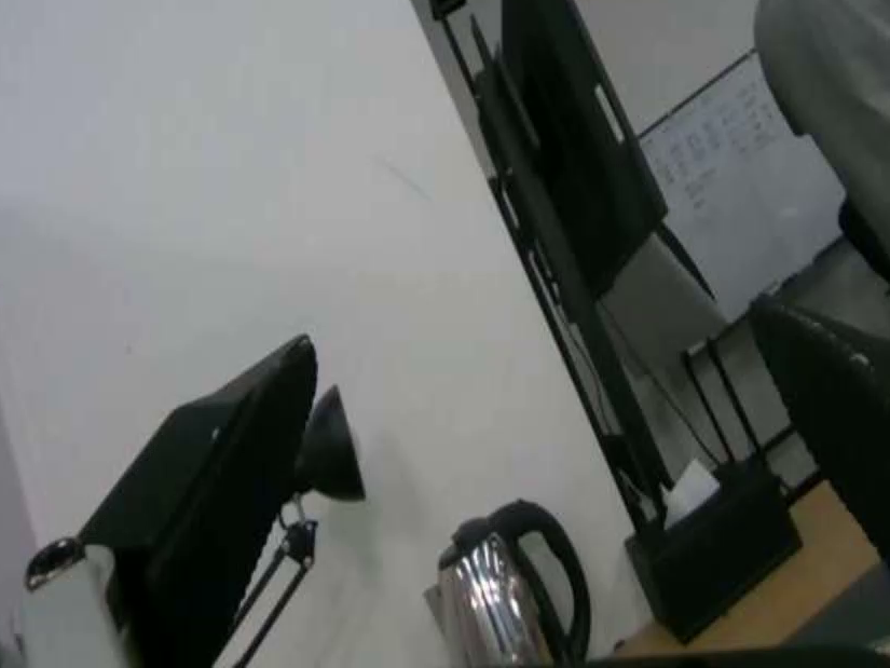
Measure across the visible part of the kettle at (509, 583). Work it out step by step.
True size ≈ 20.5 cm
Endpoints: (440, 586), (585, 580)
Size in pixels = √((585 − 440)² + (586 − 580)²) = 145 px
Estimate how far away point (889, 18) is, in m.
1.055
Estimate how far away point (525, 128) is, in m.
1.020
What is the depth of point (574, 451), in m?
0.820
